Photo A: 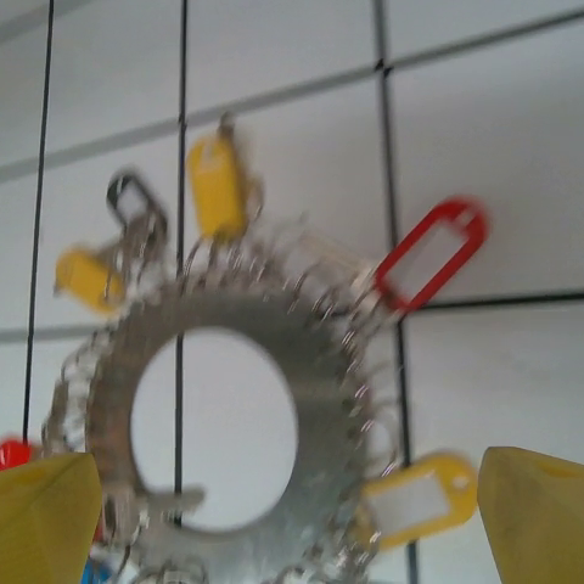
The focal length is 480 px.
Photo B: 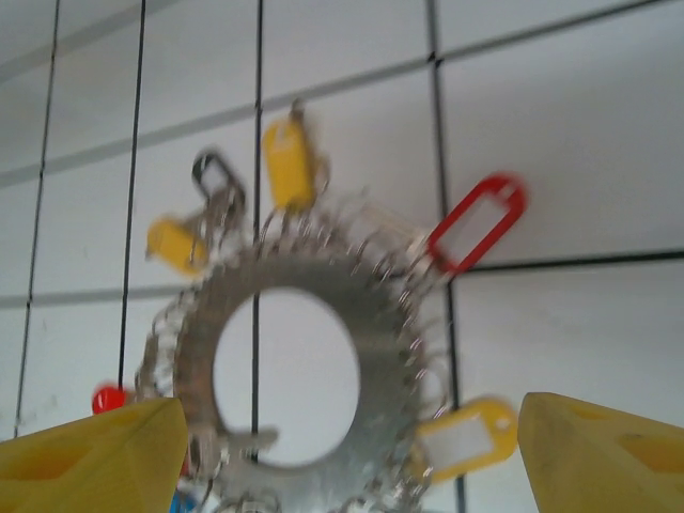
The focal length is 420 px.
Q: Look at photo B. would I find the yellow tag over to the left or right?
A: left
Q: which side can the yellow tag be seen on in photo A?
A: left
